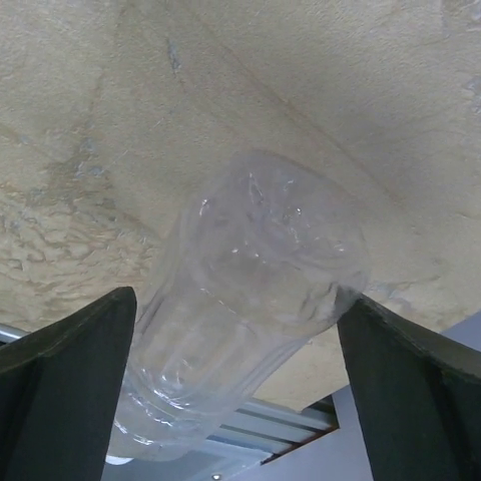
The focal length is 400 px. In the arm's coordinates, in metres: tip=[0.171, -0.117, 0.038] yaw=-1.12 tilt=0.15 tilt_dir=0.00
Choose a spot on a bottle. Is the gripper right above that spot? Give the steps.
Bottle: pixel (263, 266)
Going straight down, the gripper lands at: (232, 267)
Gap right in the image ≈ 0.012 m
Gap up in the image ≈ 0.001 m
Image right, in the arm's axes = (cos(yaw), sin(yaw)) = (cos(-1.12), sin(-1.12)) = (0.436, -0.900)
Image up, in the arm's axes = (-sin(yaw), cos(yaw)) = (0.900, 0.436)
Move = gap right × image right + gap up × image up = 0.012 × (0.436, -0.900) + 0.001 × (0.900, 0.436) = (0.006, -0.010) m
New position = tip + move = (0.171, -0.117) + (0.006, -0.010) = (0.177, -0.127) m
Distance to move = √(0.006² + (-0.010)²) = 0.012 m
Lined up (within 0.02 m)? 0.012 < 0.02, so yes
